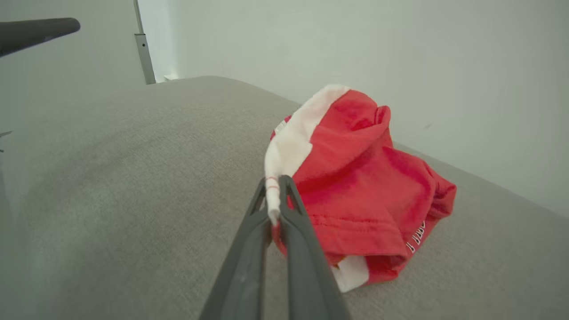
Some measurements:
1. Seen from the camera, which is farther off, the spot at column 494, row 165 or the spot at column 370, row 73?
the spot at column 370, row 73
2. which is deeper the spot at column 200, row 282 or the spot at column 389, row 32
the spot at column 389, row 32
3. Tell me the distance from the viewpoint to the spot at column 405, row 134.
approximately 20.7 inches
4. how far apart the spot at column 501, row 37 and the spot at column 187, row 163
approximately 22.5 inches
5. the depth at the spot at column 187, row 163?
approximately 11.2 inches
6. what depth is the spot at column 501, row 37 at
approximately 14.2 inches
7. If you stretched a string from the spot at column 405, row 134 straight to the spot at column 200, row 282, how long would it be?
approximately 21.3 inches
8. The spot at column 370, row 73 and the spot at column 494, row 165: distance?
approximately 13.3 inches
